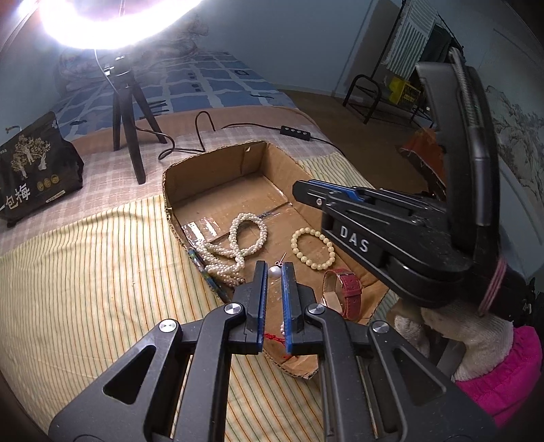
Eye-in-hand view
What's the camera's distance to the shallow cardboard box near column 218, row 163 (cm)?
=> Roughly 27.7cm
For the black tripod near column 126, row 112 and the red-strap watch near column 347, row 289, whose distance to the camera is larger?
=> The black tripod
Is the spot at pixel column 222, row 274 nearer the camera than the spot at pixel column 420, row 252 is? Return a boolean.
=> False
